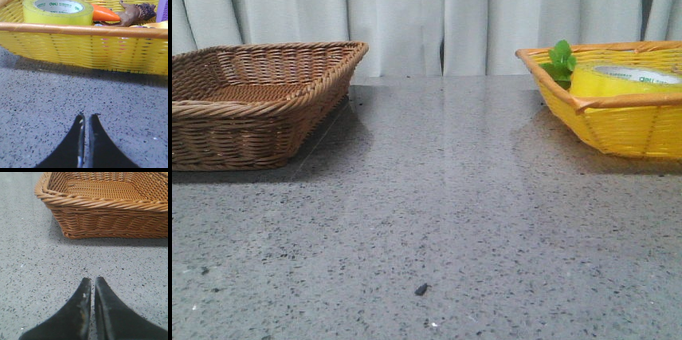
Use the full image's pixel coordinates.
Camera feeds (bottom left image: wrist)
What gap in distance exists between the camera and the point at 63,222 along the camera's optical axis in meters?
0.218

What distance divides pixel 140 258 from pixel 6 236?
0.585 ft

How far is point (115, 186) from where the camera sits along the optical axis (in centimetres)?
42.5

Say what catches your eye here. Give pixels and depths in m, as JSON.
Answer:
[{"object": "brown wicker basket", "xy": [120, 214], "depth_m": 0.196}]

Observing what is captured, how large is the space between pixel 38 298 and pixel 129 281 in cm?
9.4

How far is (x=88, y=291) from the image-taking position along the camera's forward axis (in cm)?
9.2

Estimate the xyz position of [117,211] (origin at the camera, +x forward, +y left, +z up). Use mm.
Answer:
(191, -38, 50)

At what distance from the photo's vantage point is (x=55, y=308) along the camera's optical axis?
15.3 centimetres

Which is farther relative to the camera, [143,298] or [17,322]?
[143,298]

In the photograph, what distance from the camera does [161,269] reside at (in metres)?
0.202

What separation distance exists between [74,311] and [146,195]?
0.359 meters

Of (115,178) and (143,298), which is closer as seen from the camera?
(143,298)

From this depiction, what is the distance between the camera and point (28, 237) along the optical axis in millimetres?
237

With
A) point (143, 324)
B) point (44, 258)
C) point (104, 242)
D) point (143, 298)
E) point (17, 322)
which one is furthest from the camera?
point (104, 242)

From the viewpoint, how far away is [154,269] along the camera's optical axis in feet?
0.664

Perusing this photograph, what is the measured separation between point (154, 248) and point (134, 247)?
28mm

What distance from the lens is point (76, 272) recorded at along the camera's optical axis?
189mm

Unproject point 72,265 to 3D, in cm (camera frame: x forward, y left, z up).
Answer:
(19.8, 1.3, -1.1)
